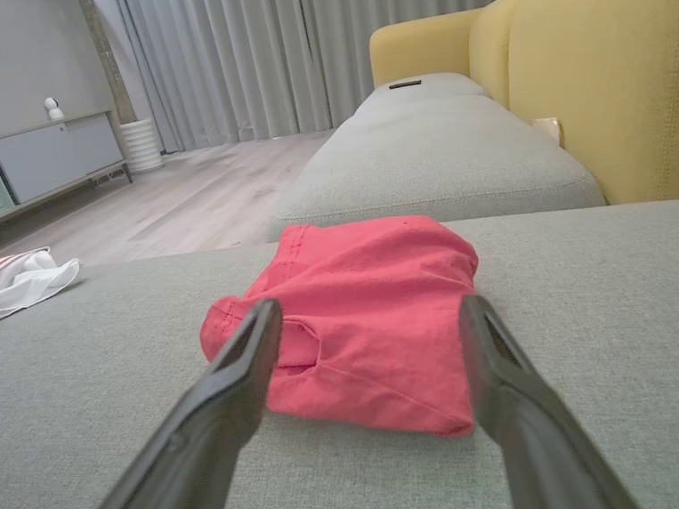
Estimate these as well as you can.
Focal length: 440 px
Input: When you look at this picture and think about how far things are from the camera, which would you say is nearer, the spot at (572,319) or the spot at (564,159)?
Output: The spot at (572,319) sits closer.
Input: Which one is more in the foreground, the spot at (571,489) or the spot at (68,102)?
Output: That's the spot at (571,489).
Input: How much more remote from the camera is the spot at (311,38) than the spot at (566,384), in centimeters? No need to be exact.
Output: The spot at (311,38) sits 346 cm further back.
